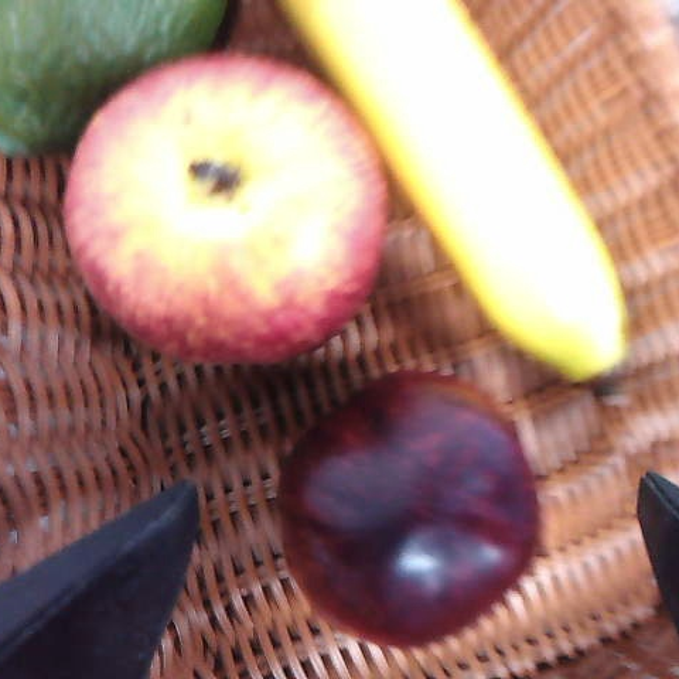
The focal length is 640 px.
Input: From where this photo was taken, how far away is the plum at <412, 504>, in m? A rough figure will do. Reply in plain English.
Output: From the viewpoint of this photo, the plum at <412, 504> is 0.13 m away.
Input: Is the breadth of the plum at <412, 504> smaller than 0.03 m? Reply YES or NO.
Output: NO.
